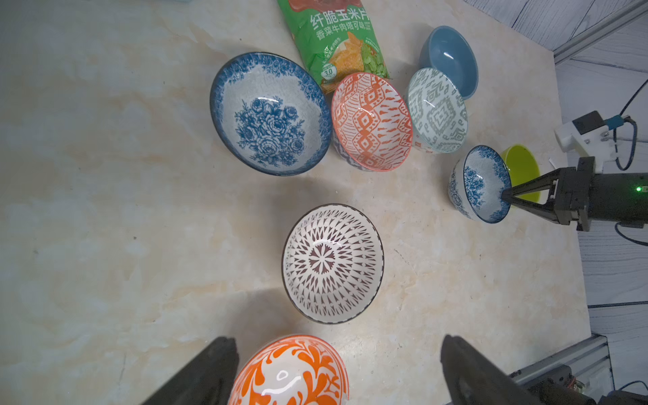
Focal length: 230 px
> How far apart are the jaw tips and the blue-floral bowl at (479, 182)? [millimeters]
390 millimetres
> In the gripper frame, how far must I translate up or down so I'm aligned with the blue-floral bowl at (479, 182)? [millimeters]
down: 44 millimetres
